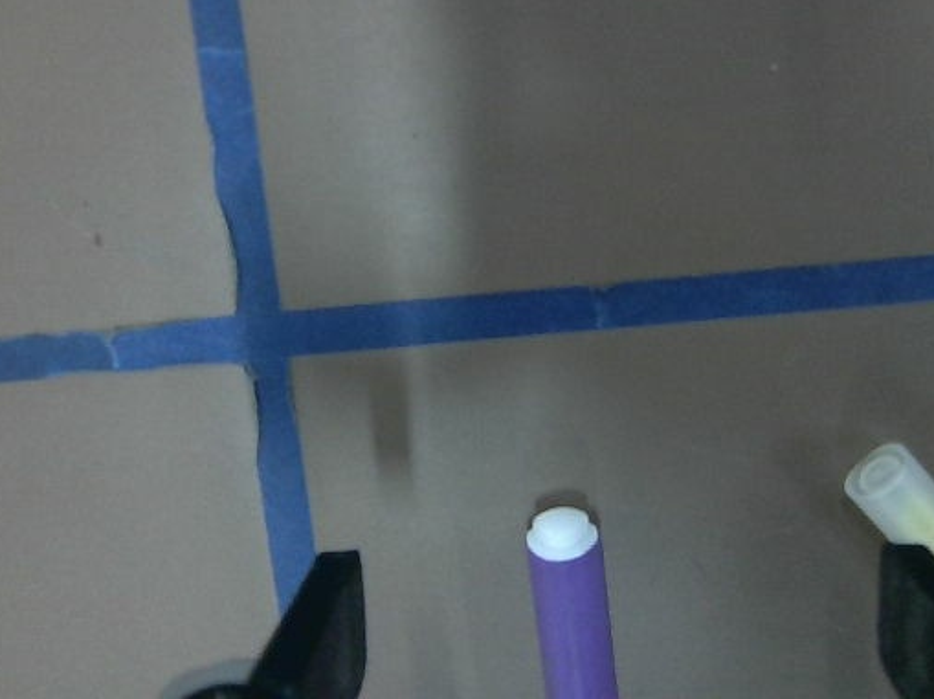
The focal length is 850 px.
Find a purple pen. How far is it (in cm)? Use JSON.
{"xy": [573, 610], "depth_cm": 18.4}
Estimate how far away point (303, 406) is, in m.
0.18
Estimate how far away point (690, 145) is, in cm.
17.5
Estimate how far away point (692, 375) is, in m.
0.18
